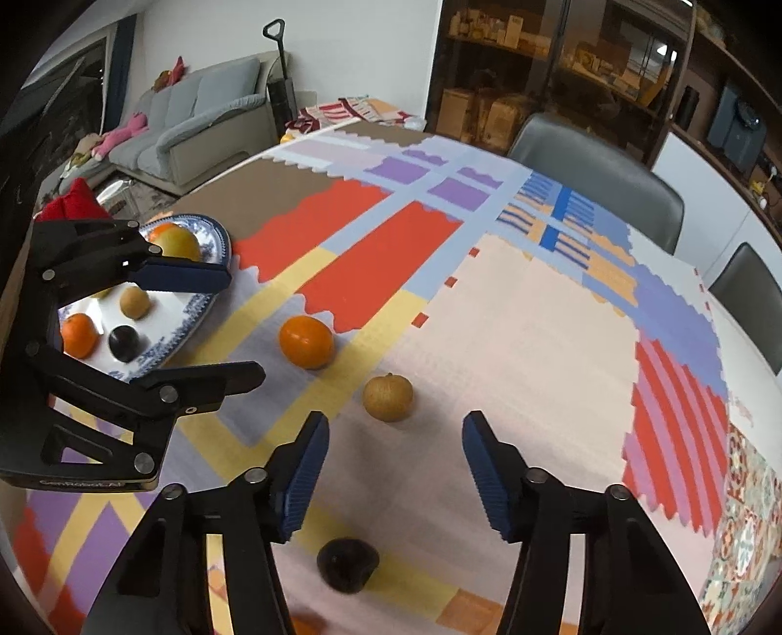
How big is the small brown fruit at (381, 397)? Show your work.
True size: about 2.7 cm
Endpoints: (362, 397), (413, 397)
Size in pixels = 413 - 362 = 51 px
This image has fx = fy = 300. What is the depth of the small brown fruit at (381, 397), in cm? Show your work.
Distance = focal length * true size / size in pixels = 300 * 2.7 / 51 = 15.9 cm
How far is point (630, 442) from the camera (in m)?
0.168
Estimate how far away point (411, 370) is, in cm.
18.9
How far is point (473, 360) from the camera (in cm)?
19.7
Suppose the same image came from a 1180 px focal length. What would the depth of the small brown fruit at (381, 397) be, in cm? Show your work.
Distance = focal length * true size / size in pixels = 1180 * 2.7 / 51 = 62.5 cm
